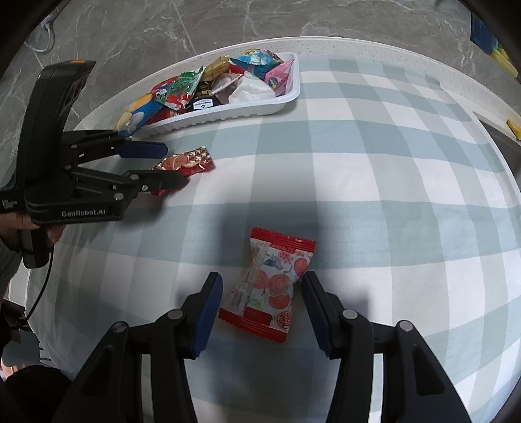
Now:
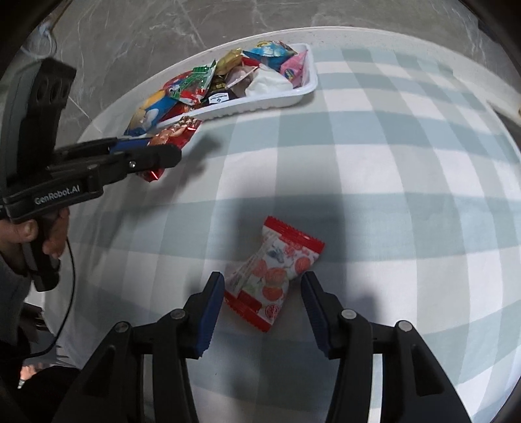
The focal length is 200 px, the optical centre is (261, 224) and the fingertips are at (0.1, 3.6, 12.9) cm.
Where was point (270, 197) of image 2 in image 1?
[245, 203]
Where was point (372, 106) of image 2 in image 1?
[353, 116]
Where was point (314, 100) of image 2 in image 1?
[296, 108]
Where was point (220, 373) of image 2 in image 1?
[204, 379]
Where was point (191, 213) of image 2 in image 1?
[168, 217]
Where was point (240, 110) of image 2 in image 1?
[223, 116]
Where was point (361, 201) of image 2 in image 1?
[336, 209]
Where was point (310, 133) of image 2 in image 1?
[289, 141]
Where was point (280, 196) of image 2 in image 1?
[256, 203]
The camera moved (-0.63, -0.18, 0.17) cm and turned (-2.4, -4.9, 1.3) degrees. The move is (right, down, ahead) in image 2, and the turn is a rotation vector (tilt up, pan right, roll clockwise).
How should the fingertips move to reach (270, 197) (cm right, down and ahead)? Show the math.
In image 1: (245, 203)
Lens distortion: small
Corrected for the turn = (245, 203) rotated by (2.4, 4.9, -1.3) degrees = (262, 195)
Parallax in x = 262 - 270 = -8 px, too small to triangulate
Estimated depth ≈ 15.7 cm
Right of the camera = (x - centre x) · depth / focal length = (270 - 261) · 15.7 / 200 = 0.7 cm
Down from the camera = (y - centre y) · depth / focal length = (197 - 224) · 15.7 / 200 = -2.1 cm
Offset = (right, down, depth) - fingertips = (0.7, -2.1, 15.7) - (0.1, 3.6, 12.9) = (0.6, -5.7, 2.8) cm
Between the fingers? no
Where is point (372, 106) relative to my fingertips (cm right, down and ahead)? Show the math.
In image 1: (353, 116)
Lens distortion: too large to triangulate
Estimated depth ≈ 16.7 cm
Right of the camera ≈ 12.3 cm
Down from the camera ≈ -13.1 cm
Offset = (right, down, depth) - fingertips = (12.3, -13.1, 16.7) - (0.1, 3.6, 12.9) = (12.2, -16.7, 3.8) cm
Between the fingers? no
